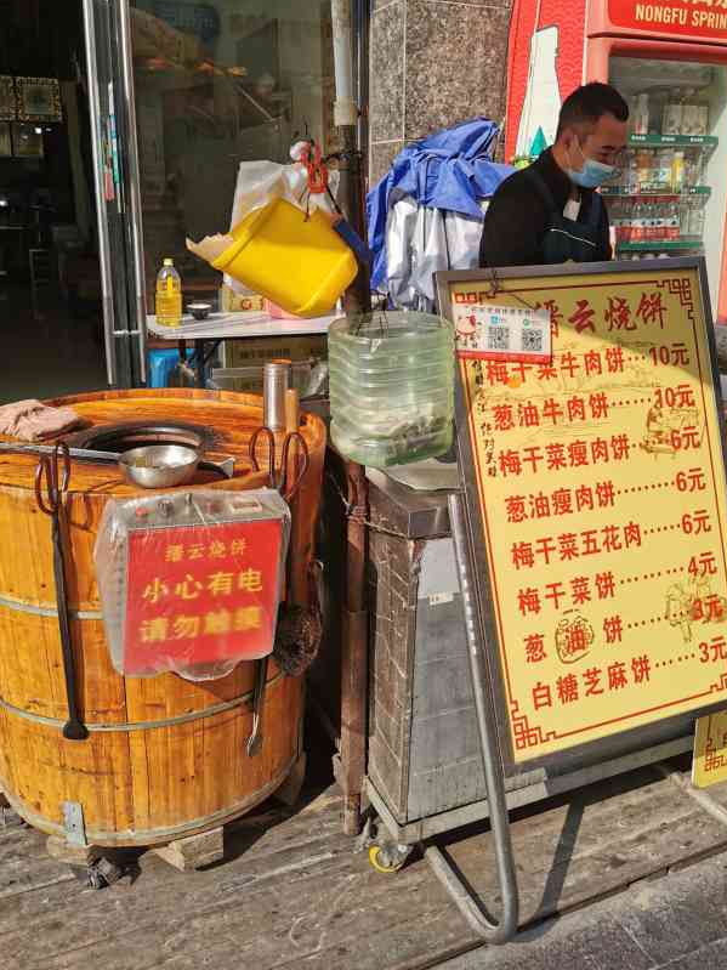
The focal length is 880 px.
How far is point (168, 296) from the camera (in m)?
3.899
